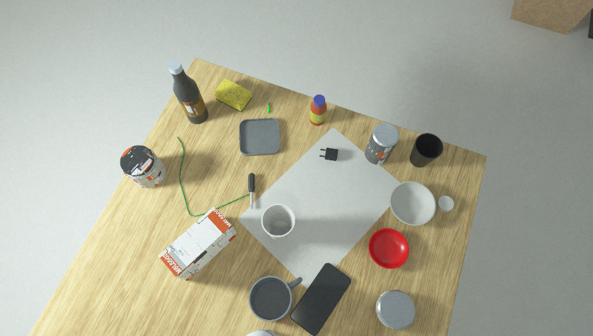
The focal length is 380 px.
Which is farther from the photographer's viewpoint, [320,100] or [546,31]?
[546,31]

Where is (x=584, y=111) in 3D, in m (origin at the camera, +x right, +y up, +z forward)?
(1.486, 0.291, 1.959)

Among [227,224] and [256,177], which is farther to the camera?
[256,177]

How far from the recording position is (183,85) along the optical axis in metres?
0.920

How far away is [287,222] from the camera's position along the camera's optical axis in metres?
0.956

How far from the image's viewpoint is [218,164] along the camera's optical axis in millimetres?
1028

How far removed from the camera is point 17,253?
168.5cm

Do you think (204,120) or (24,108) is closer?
(204,120)

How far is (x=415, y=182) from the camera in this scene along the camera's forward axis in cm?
98.0

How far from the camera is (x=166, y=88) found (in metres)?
2.005

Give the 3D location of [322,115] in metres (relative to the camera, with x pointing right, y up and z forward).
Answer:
(0.071, 0.142, 1.022)

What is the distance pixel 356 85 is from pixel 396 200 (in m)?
1.158

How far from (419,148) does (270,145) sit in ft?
1.321

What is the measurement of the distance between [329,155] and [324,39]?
1.307 m

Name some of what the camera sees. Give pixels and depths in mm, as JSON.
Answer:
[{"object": "charger", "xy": [330, 154], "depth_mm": 1016}, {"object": "can", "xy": [381, 143], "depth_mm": 918}, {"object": "phone", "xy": [320, 299], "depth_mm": 893}, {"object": "bottle", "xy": [318, 110], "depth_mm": 1001}]

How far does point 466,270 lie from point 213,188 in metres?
1.234

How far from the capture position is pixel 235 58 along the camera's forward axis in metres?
2.077

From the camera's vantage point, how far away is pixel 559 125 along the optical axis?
1929mm
